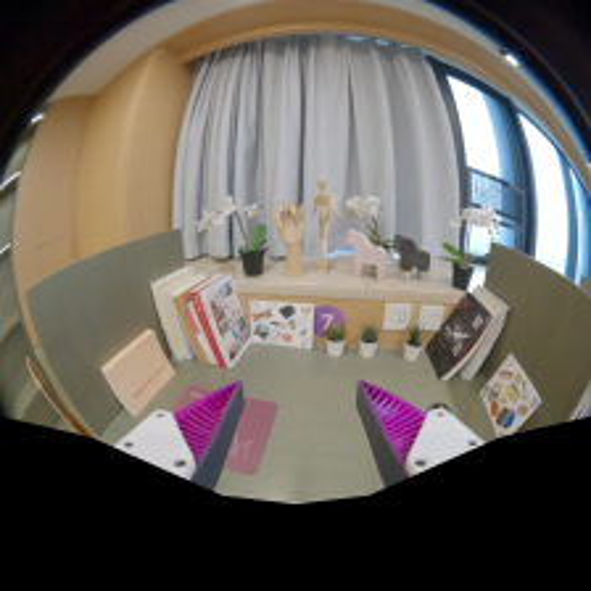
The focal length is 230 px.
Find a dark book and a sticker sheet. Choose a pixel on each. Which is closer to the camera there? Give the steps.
Dark book: at (457, 336), depth ~ 55.3 cm
Sticker sheet: at (273, 323), depth ~ 75.8 cm
Depths: 55.3 < 75.8
Answer: dark book
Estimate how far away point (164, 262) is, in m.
0.641
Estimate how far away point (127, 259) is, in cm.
48.6
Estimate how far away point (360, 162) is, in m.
0.889
